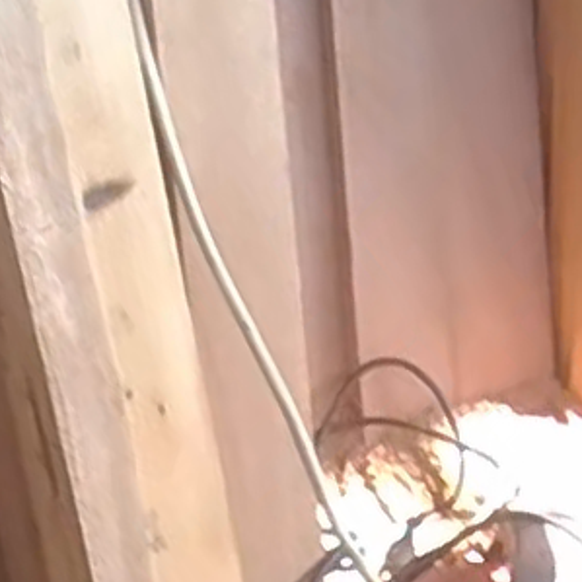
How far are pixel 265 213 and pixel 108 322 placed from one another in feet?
0.50

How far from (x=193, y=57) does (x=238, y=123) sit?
0.06 meters

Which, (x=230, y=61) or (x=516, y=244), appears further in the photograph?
(x=516, y=244)

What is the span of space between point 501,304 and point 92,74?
2.076 ft

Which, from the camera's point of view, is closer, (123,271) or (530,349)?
(123,271)

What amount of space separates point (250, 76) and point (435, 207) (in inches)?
17.14

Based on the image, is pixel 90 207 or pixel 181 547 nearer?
pixel 90 207

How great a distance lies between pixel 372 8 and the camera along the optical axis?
107.8 centimetres

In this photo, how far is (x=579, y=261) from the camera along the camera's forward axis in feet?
3.77

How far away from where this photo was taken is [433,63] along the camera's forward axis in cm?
111.2

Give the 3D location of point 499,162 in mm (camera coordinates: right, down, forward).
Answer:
(210, -130, 1153)

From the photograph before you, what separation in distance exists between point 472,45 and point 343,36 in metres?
0.14

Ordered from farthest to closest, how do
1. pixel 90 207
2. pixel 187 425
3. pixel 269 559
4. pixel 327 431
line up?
pixel 327 431
pixel 269 559
pixel 187 425
pixel 90 207

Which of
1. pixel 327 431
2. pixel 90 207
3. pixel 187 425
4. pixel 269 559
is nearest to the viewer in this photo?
pixel 90 207

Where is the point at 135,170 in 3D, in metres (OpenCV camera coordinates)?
(-0.092, -0.072, 0.663)

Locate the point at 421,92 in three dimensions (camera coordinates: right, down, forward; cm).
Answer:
(12.7, -19.4, 111.4)

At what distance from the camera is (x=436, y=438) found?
43.88 inches

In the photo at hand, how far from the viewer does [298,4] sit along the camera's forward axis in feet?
3.40

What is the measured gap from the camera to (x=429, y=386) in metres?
1.12

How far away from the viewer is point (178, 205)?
690 mm

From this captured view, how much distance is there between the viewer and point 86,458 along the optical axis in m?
0.66

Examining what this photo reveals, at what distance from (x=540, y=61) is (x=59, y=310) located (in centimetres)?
68.8

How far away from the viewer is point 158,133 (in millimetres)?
683
